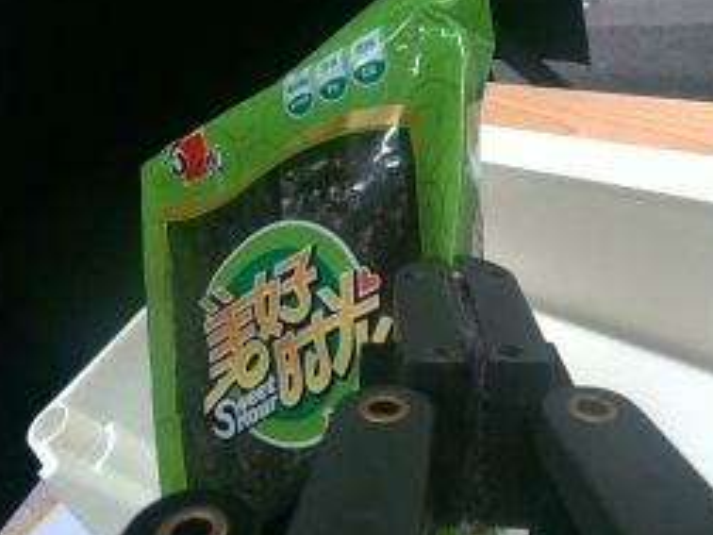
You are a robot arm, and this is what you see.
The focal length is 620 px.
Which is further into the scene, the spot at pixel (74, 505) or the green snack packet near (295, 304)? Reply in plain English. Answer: The spot at pixel (74, 505), it's more distant.
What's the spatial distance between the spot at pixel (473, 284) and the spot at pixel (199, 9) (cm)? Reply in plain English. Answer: approx 106.6 centimeters
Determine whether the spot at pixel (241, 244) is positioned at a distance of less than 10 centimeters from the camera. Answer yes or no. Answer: no
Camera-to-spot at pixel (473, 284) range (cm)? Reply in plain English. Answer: Roughly 10.0 centimeters from the viewpoint.
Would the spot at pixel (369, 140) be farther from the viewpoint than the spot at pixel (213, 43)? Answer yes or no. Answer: no
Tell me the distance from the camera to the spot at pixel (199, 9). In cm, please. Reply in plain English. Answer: Roughly 103.6 centimeters from the viewpoint.
